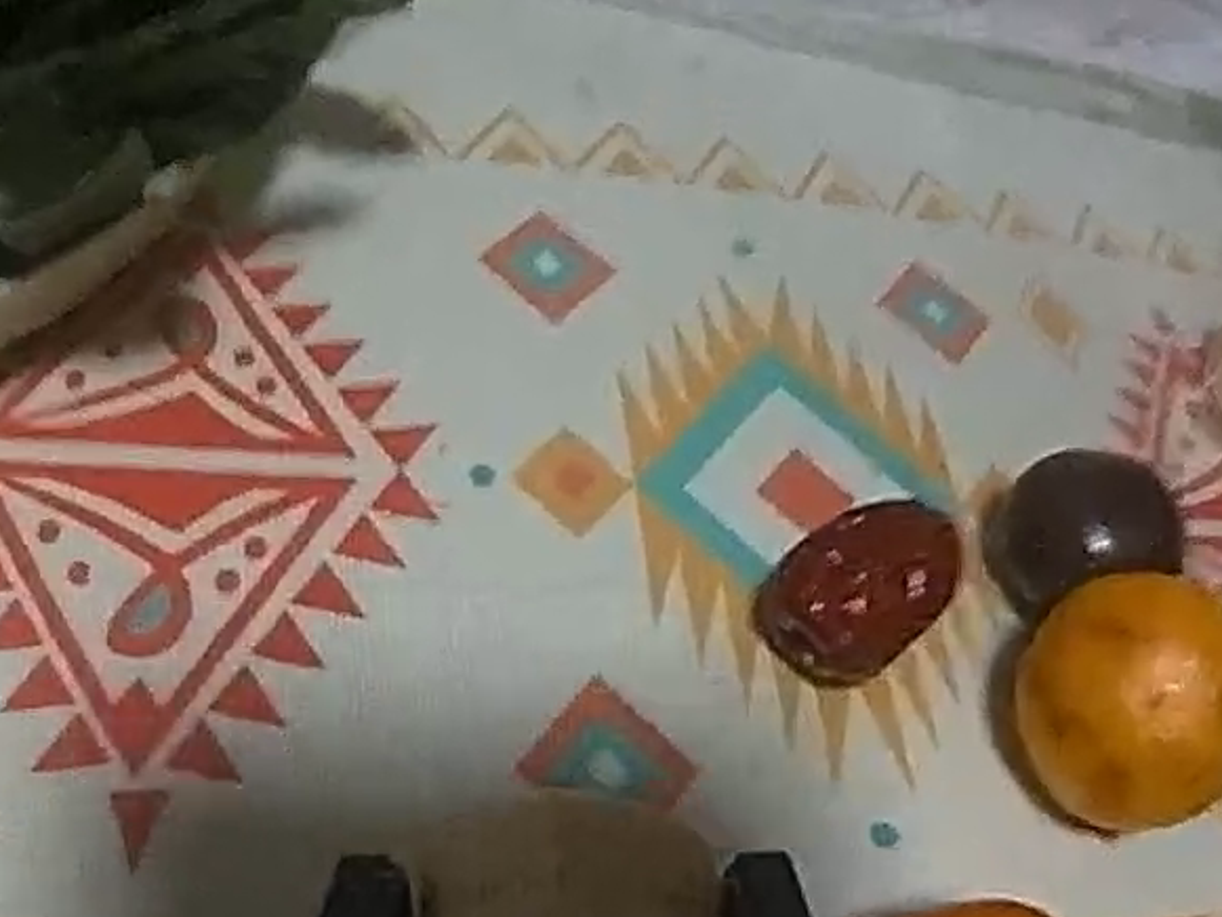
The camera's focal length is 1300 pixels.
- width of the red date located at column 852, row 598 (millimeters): 20
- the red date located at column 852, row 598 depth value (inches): 6.3
